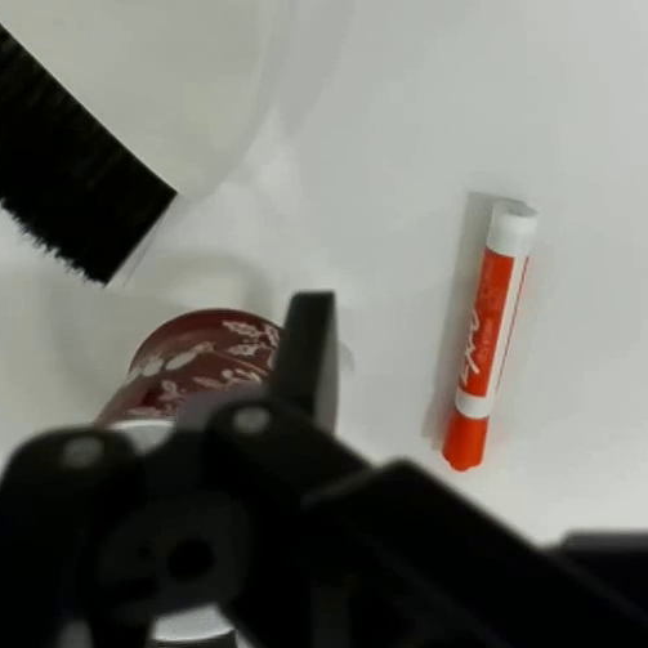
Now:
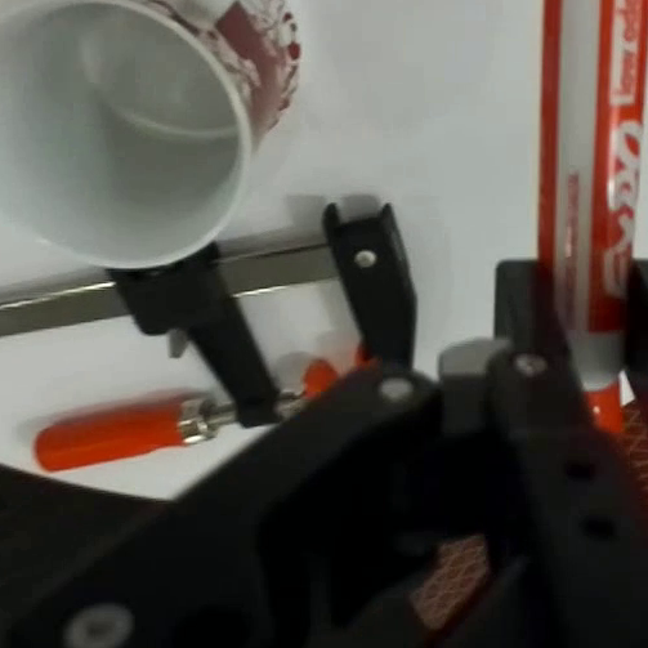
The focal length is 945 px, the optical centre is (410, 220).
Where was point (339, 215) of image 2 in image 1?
hidden
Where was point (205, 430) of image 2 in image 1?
out of view
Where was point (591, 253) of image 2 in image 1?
moved
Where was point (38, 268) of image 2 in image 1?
hidden
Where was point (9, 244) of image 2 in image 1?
hidden
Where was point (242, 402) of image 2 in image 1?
out of view
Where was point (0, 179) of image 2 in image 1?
hidden
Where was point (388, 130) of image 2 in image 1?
hidden
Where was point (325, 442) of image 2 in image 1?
on the gripper
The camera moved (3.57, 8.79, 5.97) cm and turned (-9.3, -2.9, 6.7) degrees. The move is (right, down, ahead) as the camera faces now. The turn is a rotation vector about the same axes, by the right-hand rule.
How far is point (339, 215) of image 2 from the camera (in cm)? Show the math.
Match in image 1: hidden, so can't triangulate
Depth by eye ≈ 40.4 cm
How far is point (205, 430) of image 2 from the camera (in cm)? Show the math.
Match in image 1: out of view, so can't triangulate
Depth by eye ≈ 44.3 cm
